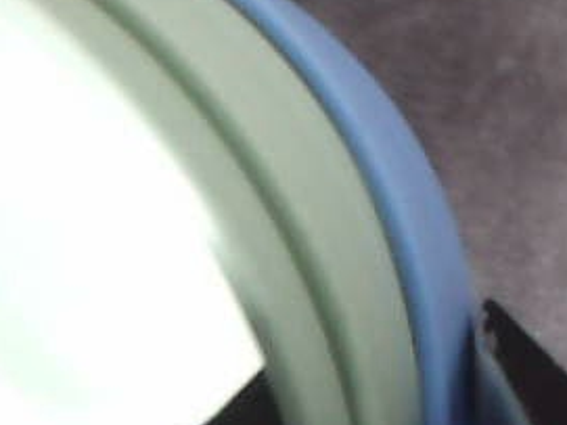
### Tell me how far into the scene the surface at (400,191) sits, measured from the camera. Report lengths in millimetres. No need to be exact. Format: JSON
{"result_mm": 127}

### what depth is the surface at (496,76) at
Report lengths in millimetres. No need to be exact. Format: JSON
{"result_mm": 179}

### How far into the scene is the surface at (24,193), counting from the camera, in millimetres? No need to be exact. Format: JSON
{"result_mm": 174}

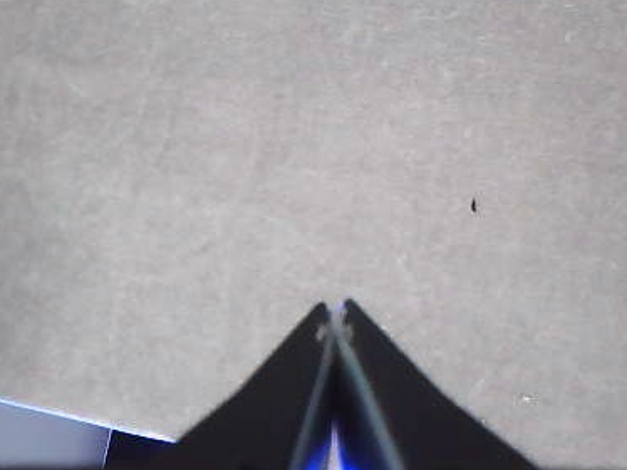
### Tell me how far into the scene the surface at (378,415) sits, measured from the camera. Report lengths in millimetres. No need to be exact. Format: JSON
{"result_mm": 93}

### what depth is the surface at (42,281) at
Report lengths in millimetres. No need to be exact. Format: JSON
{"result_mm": 400}

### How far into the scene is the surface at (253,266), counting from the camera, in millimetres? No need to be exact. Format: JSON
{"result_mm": 371}

